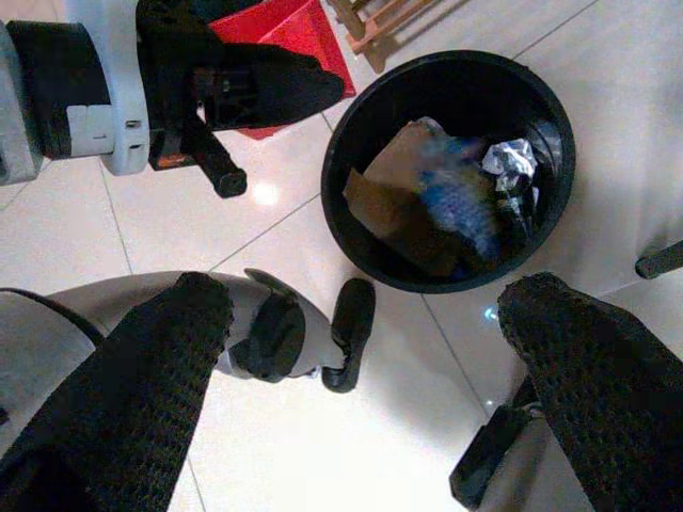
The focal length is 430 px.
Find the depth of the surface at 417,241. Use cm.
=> 57.5 centimetres
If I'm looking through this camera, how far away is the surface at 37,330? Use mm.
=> 215 millimetres
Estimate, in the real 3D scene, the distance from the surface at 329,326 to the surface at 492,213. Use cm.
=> 25.2 centimetres
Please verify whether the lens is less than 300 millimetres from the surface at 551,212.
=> Nope
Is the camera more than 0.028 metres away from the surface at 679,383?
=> Yep
